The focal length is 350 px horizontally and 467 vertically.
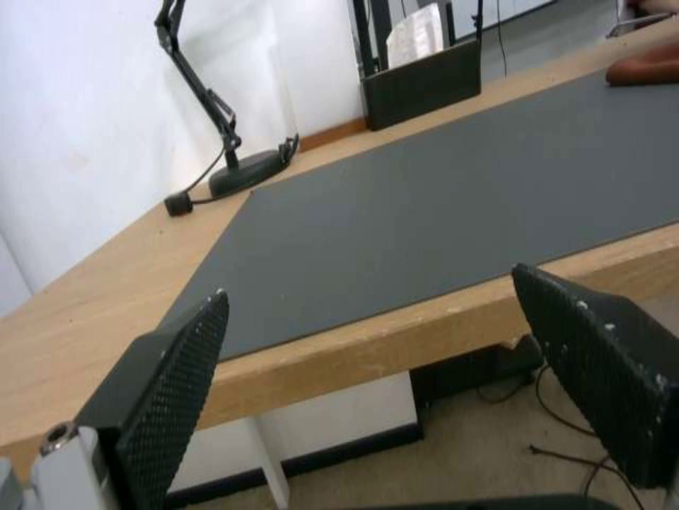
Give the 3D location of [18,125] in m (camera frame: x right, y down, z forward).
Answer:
(-0.713, -0.228, 0.767)

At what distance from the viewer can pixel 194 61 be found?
0.743m

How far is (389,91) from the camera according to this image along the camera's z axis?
26.63 inches

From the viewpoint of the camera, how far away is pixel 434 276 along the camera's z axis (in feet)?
0.697

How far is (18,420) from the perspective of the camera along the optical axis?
24.8 cm

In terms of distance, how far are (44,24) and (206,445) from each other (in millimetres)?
931

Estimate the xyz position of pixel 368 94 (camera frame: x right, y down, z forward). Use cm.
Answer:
(6.2, -24.5, 68.1)

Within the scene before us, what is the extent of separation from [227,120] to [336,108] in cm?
23.5

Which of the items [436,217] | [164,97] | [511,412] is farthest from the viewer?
[511,412]

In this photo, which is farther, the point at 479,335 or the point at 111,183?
the point at 111,183

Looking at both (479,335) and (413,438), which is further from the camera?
(413,438)

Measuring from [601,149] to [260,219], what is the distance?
0.360 m

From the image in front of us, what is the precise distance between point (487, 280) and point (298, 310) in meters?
0.118

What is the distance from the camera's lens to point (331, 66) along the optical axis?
0.730 metres

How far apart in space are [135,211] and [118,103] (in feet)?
0.628

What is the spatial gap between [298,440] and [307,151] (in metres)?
0.712

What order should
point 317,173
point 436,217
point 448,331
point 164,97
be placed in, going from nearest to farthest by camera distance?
point 448,331 < point 436,217 < point 317,173 < point 164,97

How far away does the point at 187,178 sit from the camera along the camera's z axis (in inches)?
32.51

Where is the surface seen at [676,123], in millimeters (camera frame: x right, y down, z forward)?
(305, -93, 308)

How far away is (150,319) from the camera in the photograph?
12.48 inches

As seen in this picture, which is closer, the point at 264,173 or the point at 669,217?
the point at 669,217

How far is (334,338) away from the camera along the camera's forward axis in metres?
0.193

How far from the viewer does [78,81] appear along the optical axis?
0.744 metres
